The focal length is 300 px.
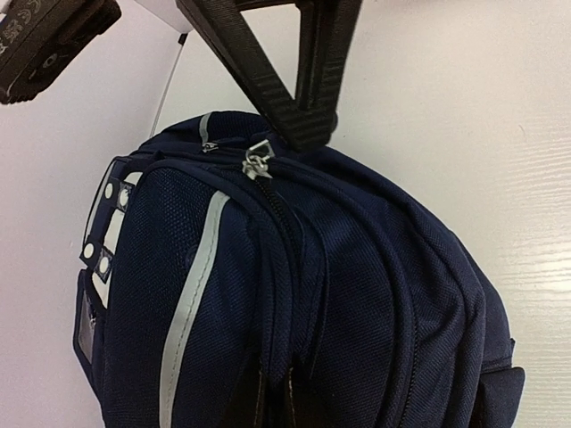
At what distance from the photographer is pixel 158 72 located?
600mm

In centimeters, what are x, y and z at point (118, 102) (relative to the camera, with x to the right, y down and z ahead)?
(-31.9, -21.3, 52.4)

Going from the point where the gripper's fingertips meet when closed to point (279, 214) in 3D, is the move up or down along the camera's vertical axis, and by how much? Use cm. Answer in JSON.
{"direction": "up", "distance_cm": 5.0}

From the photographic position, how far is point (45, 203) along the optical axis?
0.408 meters

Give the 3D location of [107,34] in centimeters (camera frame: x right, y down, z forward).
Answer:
(-35.2, -36.1, 48.9)

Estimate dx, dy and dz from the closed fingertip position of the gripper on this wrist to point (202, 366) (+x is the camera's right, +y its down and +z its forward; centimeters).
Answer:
(-2.8, 0.6, 0.6)

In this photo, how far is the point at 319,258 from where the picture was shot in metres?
0.106

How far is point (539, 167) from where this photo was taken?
168 millimetres

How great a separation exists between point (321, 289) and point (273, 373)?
0.033m

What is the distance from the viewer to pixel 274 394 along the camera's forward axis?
77 mm

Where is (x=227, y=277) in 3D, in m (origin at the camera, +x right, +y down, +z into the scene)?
(-0.018, 0.025, 0.108)

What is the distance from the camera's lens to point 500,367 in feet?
0.360

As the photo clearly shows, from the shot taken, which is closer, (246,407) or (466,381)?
(246,407)

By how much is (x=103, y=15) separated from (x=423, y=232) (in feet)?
0.491

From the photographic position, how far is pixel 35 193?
1.288ft

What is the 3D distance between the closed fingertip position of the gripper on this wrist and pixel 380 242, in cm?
5.6

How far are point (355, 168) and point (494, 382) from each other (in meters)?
0.132

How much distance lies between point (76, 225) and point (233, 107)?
0.342 meters

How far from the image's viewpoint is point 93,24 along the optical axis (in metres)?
0.081

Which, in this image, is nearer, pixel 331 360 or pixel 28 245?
pixel 331 360

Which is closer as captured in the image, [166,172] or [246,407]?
[246,407]

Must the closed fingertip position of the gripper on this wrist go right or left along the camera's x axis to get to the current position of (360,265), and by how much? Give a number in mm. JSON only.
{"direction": "right", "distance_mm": 29}

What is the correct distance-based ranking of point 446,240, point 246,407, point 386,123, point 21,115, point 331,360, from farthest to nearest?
1. point 21,115
2. point 386,123
3. point 446,240
4. point 331,360
5. point 246,407

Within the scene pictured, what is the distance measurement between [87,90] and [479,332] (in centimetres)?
63.7

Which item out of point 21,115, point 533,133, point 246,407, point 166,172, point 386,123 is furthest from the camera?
point 21,115

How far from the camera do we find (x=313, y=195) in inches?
5.12

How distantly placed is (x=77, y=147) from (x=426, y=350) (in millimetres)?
575
